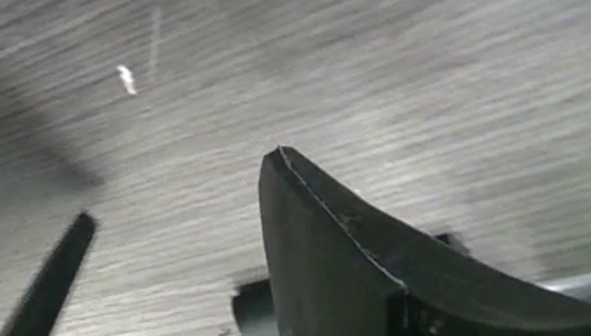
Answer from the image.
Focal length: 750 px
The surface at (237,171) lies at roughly 19cm from the camera.
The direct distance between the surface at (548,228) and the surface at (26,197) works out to 13cm.
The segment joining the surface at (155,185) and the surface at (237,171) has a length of 2cm.
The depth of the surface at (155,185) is 19cm.
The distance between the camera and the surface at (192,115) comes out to 18cm.
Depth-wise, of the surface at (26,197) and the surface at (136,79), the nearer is the surface at (136,79).
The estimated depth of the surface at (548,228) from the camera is 20cm.
